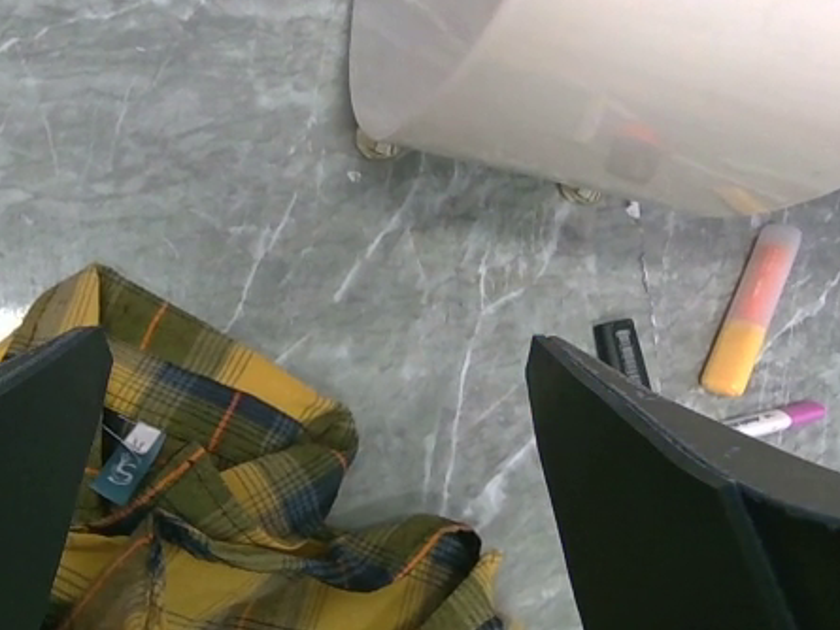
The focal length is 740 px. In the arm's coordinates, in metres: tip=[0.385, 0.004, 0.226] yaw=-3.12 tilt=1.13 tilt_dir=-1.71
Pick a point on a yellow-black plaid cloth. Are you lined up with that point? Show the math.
Yellow-black plaid cloth: pixel (216, 591)
Spot straight below the gripper: (200, 389)
Gap right in the image: about 0.006 m
Gap up in the image: about -0.078 m
Image right, in the arm's axes = (cos(yaw), sin(yaw)) = (cos(-3.12), sin(-3.12)) = (-1.000, -0.022)
Image up, in the arm's axes = (-sin(yaw), cos(yaw)) = (0.022, -1.000)
Move = gap right * image right + gap up * image up = 0.006 * (-1.000, -0.022) + (-0.078) * (0.022, -1.000) = (-0.008, 0.078) m
New position = tip + move = (0.385, 0.004) + (-0.008, 0.078) = (0.377, 0.082) m
Distance to move = sqrt((-0.008)^2 + 0.078^2) = 0.078 m
Lined up (within 0.02 m)? 0.078 >= 0.02, so no
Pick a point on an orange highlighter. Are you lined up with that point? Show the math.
Orange highlighter: pixel (756, 298)
Spot straight below the gripper: (200, 389)
Gap right in the image: about 0.326 m
Gap up in the image: about 0.061 m
Image right, in the arm's axes = (cos(yaw), sin(yaw)) = (cos(-3.12), sin(-3.12)) = (-1.000, -0.022)
Image up, in the arm's axes = (-sin(yaw), cos(yaw)) = (0.022, -1.000)
Move = gap right * image right + gap up * image up = 0.326 * (-1.000, -0.022) + 0.061 * (0.022, -1.000) = (-0.325, -0.068) m
New position = tip + move = (0.385, 0.004) + (-0.325, -0.068) = (0.060, -0.064) m
Distance to move = sqrt((-0.325)^2 + (-0.068)^2) = 0.332 m
Lined up (within 0.02 m)? 0.332 >= 0.02, so no
